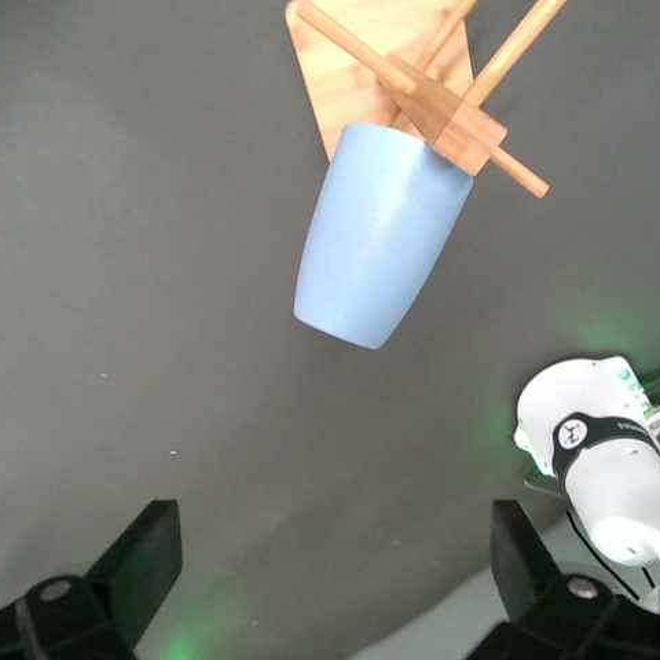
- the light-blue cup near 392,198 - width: 70 millimetres.
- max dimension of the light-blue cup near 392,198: 107 millimetres.
